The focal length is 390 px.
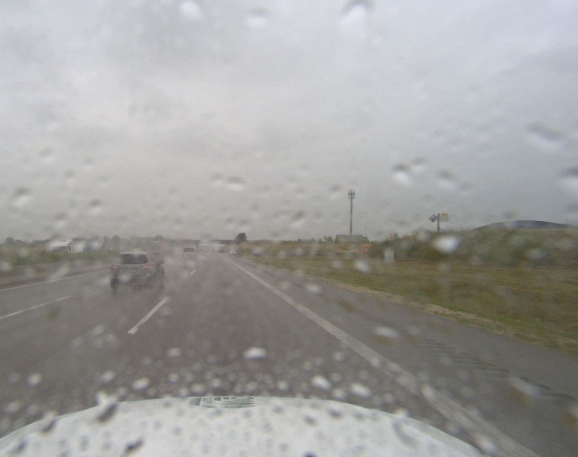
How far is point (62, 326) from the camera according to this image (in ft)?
22.4

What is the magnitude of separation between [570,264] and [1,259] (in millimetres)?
30236

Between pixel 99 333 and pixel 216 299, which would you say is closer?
pixel 99 333

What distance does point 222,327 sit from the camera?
7353 millimetres

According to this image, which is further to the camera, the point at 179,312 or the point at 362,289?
the point at 362,289

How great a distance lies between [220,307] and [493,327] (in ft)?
19.3

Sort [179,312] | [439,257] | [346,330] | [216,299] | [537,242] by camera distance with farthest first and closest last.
[439,257] > [537,242] > [216,299] > [179,312] > [346,330]

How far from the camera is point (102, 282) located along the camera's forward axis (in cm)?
1234

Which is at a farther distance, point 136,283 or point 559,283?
point 559,283

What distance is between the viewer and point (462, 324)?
27.7 feet

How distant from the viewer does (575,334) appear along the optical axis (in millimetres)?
8409

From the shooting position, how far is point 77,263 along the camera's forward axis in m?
26.0

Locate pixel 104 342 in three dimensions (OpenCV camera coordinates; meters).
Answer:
(-2.94, 1.79, 5.75)

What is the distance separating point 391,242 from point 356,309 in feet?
174

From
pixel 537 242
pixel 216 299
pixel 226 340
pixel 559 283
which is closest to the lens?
pixel 226 340

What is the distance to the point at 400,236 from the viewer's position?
60900 millimetres

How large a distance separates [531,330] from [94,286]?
11.7 meters

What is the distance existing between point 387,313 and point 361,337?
2.89m

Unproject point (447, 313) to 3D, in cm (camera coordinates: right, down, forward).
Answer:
(360, 199, 1009)

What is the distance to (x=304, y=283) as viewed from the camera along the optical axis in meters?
17.4

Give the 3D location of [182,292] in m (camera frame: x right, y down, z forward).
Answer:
(-3.76, 2.22, 13.24)

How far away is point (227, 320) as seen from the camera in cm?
815

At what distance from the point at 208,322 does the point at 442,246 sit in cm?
4124
